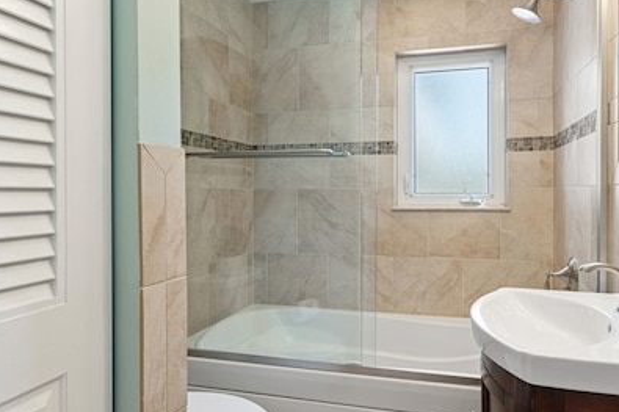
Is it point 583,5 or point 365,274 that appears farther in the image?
point 365,274

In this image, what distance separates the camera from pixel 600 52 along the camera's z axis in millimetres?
1509

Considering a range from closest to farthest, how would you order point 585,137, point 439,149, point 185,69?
point 585,137 < point 185,69 < point 439,149

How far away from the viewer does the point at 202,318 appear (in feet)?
7.53

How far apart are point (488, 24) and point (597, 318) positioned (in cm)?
182

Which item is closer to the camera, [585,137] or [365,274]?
[585,137]

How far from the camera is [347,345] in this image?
210 cm

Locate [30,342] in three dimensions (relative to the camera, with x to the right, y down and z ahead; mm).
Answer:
(-371, 184, 697)

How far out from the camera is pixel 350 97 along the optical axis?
2.29 meters

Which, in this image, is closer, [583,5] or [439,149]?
[583,5]

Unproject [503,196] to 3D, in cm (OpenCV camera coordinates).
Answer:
(107, -5, 250)

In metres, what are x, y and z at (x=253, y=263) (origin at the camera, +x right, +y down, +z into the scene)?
(-0.28, 0.30, 2.52)

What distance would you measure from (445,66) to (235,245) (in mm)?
1518

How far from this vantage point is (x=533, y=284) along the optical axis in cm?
240

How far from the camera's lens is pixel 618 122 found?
138cm

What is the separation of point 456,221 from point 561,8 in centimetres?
118

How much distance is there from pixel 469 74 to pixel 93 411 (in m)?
2.41

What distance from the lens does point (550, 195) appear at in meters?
2.37

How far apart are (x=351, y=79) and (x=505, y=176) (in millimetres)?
996

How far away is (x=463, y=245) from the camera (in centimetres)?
253

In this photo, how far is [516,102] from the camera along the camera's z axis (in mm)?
2437

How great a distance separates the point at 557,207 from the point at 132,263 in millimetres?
2129

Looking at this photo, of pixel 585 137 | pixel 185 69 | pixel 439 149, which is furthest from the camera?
pixel 439 149
